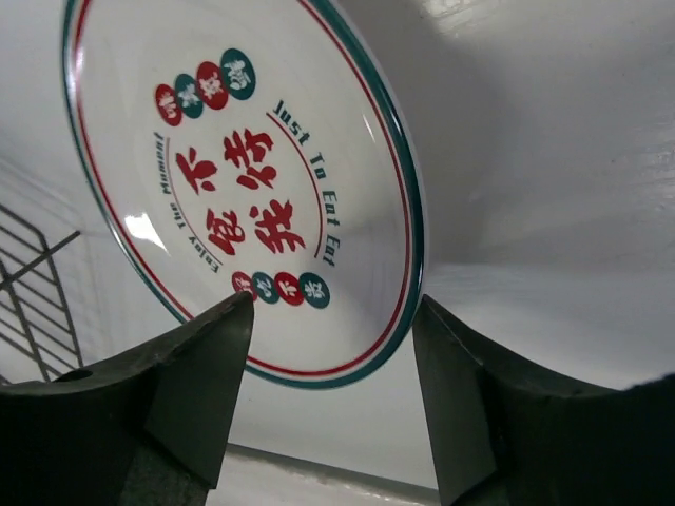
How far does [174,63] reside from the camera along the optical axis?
150 millimetres

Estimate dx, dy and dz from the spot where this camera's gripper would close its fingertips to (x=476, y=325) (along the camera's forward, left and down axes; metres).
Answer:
(0.011, -0.059, 0.010)

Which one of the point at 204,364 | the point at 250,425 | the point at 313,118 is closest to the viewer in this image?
the point at 204,364

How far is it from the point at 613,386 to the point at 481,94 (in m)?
0.116

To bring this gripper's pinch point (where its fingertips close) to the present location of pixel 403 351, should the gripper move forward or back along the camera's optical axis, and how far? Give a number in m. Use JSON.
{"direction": "forward", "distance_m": 0.040}

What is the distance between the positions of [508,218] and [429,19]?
63 millimetres

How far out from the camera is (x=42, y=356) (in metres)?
0.419

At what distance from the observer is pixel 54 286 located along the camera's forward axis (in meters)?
0.318

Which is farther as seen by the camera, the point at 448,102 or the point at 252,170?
the point at 252,170

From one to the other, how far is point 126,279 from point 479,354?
24.8 centimetres

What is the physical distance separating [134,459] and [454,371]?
0.209 ft

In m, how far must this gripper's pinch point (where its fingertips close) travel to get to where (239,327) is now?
0.031

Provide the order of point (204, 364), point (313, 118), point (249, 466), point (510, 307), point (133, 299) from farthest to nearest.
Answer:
point (249, 466) → point (133, 299) → point (510, 307) → point (313, 118) → point (204, 364)

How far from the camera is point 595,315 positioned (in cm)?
13.6

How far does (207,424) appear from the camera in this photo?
0.346ft

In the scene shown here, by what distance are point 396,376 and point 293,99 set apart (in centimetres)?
13.7

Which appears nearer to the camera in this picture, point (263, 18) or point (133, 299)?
point (263, 18)

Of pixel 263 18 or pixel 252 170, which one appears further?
pixel 252 170

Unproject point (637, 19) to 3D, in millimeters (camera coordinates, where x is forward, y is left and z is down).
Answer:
(92, -67, -52)

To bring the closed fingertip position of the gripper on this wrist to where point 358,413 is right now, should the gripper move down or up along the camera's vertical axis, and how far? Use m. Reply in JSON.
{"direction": "down", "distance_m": 0.074}

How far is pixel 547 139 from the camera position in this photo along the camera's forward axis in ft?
0.372

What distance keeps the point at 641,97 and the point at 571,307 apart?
0.226 feet

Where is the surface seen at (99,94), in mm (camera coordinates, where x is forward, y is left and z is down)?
(175, 102, -66)

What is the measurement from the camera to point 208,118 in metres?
0.155

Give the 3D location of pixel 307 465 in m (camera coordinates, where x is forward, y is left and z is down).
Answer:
(0.308, 0.025, 0.161)

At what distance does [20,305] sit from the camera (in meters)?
0.366

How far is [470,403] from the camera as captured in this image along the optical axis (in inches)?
3.08
